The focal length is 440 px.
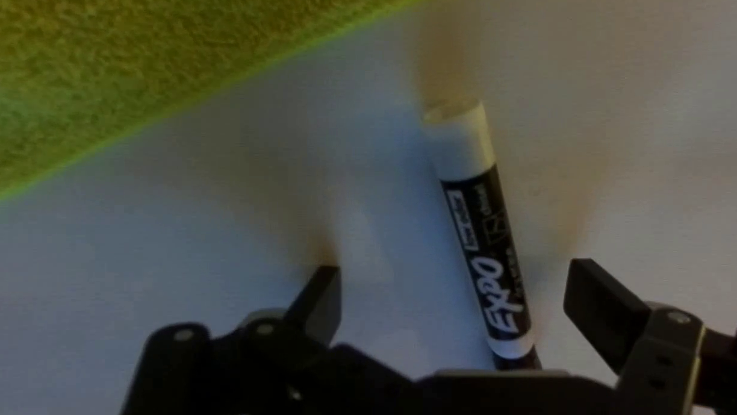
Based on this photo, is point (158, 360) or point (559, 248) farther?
point (559, 248)

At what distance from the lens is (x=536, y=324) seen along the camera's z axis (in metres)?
0.17

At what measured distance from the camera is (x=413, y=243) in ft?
0.49

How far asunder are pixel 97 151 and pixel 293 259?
6.5 cm

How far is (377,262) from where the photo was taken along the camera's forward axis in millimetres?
152

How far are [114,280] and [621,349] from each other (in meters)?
0.15

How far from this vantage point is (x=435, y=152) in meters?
0.13

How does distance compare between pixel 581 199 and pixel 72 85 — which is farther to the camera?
pixel 581 199

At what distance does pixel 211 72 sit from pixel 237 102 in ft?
0.03

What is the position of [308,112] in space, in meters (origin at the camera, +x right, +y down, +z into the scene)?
(-0.017, -0.028, 0.128)

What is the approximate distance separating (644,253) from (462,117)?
99 millimetres

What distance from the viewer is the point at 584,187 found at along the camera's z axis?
152 mm

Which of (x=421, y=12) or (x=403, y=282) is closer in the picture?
(x=421, y=12)

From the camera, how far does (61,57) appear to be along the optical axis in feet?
0.36

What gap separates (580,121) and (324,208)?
0.09 m

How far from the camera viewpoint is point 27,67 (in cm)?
11.0

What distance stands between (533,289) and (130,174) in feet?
0.47

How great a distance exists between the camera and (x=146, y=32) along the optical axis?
4.38 inches

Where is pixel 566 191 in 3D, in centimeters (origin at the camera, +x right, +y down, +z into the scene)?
(6.8, -0.6, 15.2)

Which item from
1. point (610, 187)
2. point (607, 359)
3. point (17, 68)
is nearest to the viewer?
point (17, 68)

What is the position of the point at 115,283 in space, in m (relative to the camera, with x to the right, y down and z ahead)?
(-0.081, 0.024, 0.141)

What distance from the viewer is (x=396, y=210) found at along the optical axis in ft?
0.48

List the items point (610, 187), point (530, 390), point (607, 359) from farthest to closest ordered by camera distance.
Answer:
point (610, 187)
point (607, 359)
point (530, 390)
